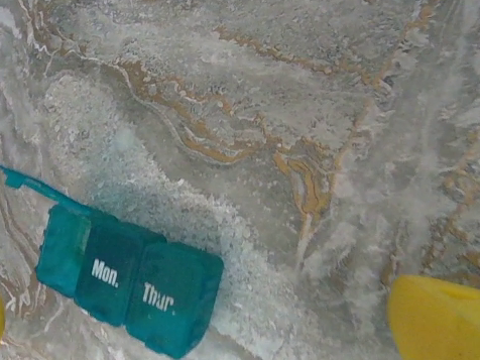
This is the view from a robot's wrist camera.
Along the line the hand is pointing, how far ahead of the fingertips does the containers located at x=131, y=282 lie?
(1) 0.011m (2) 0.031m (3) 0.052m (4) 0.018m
3
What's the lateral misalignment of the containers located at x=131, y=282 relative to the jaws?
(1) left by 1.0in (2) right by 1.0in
1
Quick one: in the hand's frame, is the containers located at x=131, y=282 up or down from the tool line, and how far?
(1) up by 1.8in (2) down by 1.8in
2
